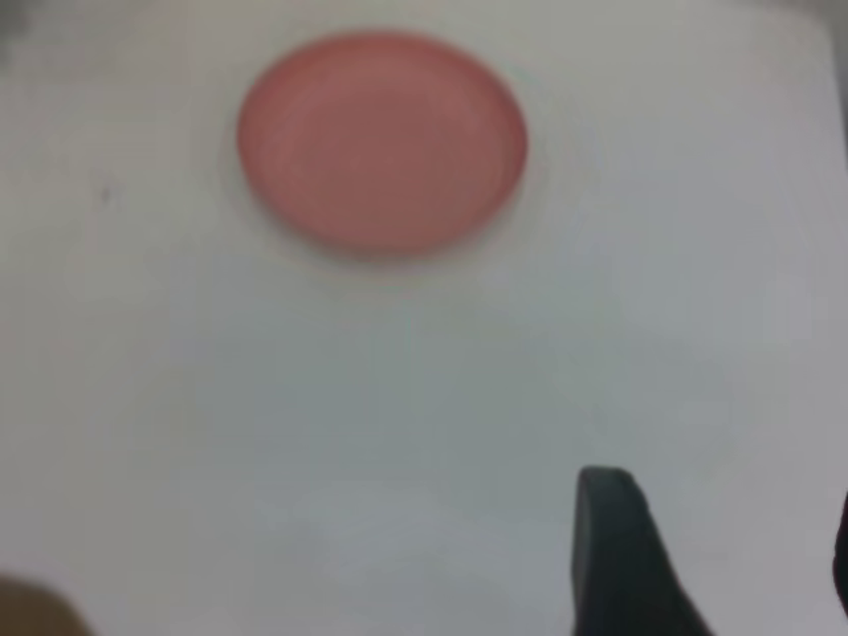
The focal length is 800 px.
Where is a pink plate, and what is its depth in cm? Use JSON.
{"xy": [382, 142], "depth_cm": 58.3}
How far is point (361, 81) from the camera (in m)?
0.613
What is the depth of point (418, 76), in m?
0.619
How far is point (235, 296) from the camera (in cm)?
51.1
